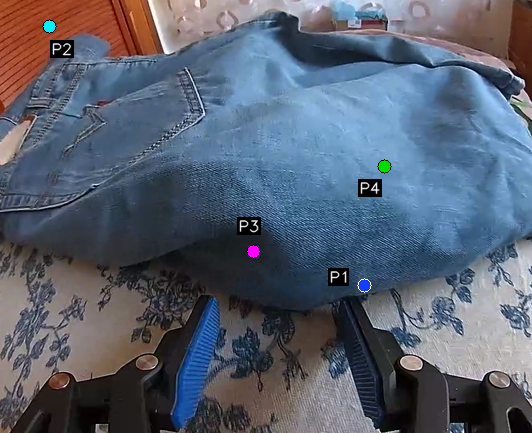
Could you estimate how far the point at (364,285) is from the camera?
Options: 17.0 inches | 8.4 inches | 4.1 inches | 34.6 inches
4.1 inches
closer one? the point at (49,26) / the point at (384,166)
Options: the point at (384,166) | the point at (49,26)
the point at (384,166)
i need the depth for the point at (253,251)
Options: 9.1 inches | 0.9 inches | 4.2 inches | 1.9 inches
4.2 inches
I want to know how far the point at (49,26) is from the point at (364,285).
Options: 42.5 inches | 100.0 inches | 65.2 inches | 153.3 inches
42.5 inches
